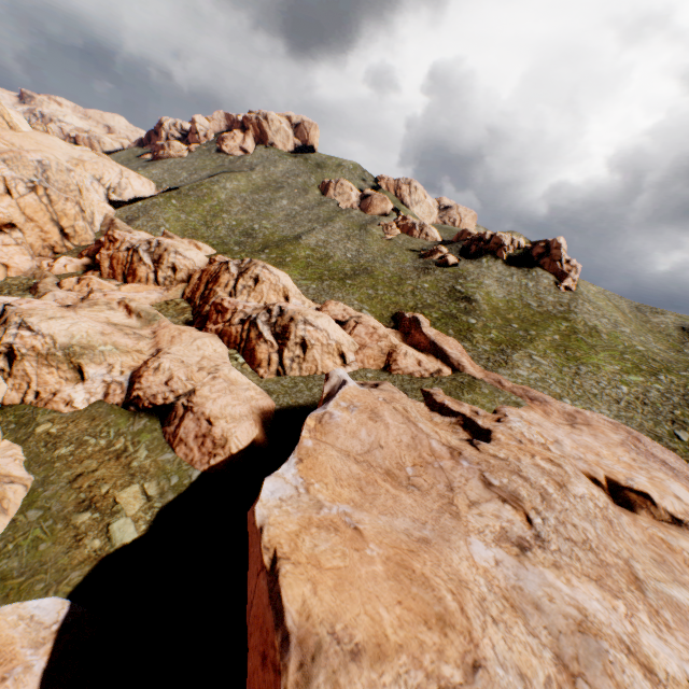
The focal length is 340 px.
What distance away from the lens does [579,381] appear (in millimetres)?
41594

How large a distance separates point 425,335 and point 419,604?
3549cm

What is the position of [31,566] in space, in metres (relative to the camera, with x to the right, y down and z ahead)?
(-17.38, 12.35, 19.14)

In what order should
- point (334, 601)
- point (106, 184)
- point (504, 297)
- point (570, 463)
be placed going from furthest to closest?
point (106, 184)
point (504, 297)
point (570, 463)
point (334, 601)

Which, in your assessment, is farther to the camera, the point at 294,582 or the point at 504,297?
the point at 504,297

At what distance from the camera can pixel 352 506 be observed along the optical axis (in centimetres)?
1672

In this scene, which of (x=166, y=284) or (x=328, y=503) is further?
(x=166, y=284)

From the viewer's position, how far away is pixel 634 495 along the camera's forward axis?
23.7m

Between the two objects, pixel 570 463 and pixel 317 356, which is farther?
pixel 317 356

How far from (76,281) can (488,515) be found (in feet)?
200

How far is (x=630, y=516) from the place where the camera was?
22359 millimetres

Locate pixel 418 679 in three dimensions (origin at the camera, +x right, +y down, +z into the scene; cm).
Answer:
(210, 955, 981)

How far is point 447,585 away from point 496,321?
47889 millimetres

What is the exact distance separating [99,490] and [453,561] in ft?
76.9

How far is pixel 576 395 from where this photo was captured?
39.1 m

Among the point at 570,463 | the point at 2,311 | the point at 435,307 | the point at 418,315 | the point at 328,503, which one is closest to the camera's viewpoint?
the point at 328,503

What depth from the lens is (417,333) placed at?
46.6 m

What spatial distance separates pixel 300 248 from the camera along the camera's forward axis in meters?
75.7

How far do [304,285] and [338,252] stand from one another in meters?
20.2

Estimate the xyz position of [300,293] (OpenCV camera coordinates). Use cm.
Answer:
(-679, -796, 5362)

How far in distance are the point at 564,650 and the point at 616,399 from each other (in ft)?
115

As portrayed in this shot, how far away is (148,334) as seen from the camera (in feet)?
132

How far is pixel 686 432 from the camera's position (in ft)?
114
